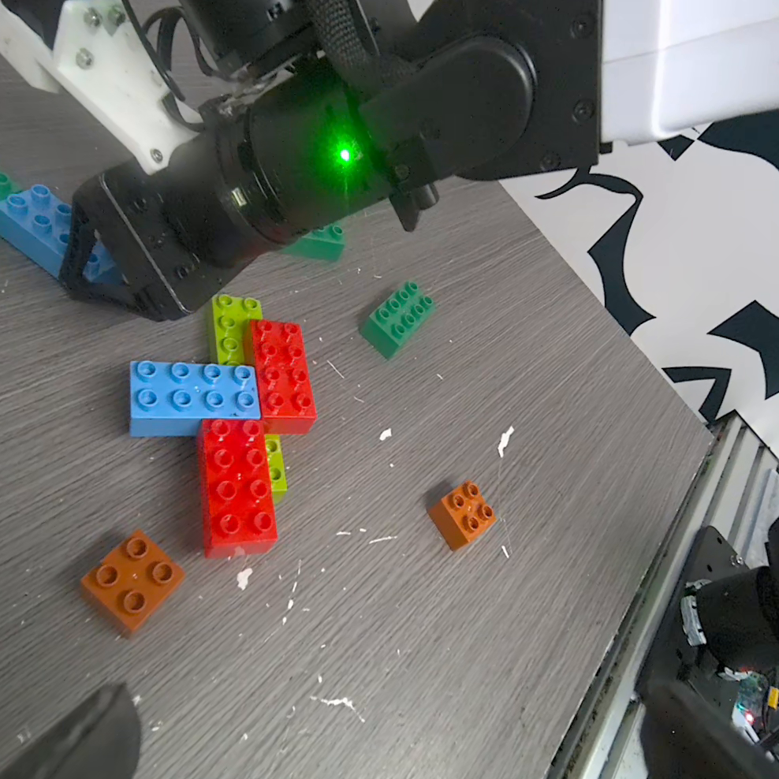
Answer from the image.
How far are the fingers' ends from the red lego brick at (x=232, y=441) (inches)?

around 7.9 inches

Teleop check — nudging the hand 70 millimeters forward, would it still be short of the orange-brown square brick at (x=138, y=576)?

yes

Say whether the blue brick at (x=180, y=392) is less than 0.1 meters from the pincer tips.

no

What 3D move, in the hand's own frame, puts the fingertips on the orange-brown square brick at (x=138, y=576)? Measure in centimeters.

left 11.0 centimeters, down 8.1 centimeters, forward 12.2 centimeters

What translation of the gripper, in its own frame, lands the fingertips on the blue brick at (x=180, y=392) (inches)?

left 4.1 inches, down 0.9 inches, forward 7.4 inches

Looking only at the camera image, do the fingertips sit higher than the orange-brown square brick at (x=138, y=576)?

no

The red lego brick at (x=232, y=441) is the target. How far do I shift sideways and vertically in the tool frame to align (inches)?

left 3.0 inches, down 1.8 inches

